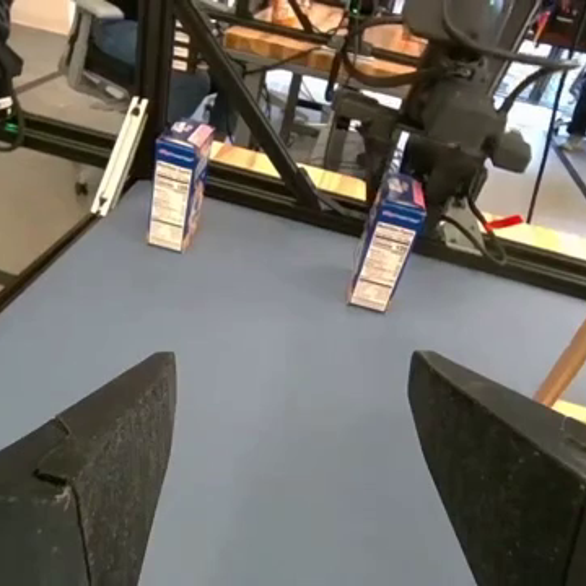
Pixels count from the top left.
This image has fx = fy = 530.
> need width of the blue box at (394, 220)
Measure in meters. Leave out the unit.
0.046
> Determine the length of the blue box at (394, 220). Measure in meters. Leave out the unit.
0.135
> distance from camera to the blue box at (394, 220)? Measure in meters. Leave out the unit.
0.478
